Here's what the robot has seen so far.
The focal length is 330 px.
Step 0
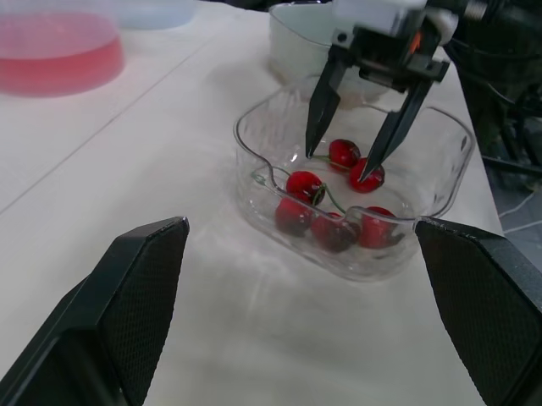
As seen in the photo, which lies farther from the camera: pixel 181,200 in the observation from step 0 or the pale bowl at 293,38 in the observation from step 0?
The pale bowl at 293,38 in the observation from step 0.

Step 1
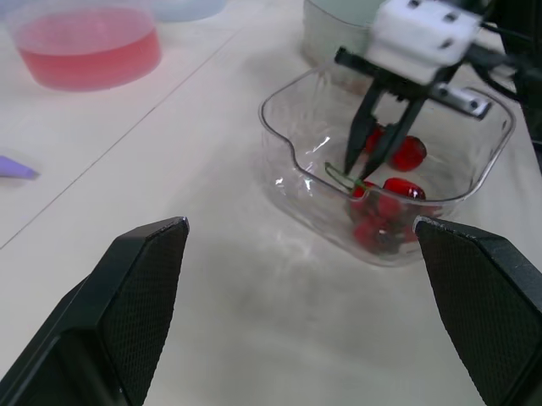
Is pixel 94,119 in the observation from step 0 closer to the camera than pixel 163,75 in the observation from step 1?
Yes.

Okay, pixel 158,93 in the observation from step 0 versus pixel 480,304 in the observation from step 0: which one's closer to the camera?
Pixel 480,304 in the observation from step 0.

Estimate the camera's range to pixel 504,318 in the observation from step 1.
0.063 m.

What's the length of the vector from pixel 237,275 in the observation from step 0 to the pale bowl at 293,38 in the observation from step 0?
0.289 m.

